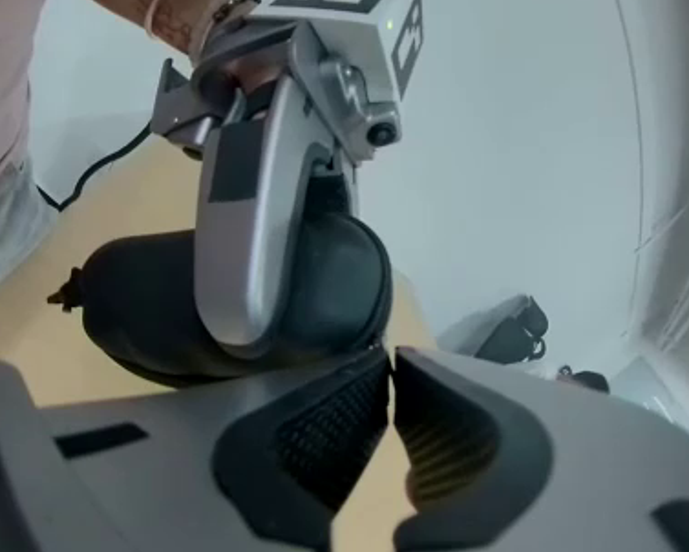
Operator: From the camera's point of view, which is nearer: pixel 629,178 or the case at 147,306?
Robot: the case at 147,306
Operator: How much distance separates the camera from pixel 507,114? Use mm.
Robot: 742 mm
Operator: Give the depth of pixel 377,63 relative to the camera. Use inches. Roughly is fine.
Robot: 4 in
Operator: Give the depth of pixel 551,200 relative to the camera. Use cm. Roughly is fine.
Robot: 103 cm
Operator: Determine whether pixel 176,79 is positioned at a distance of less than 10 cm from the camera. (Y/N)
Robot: N
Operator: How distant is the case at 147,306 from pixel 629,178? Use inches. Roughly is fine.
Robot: 75 in
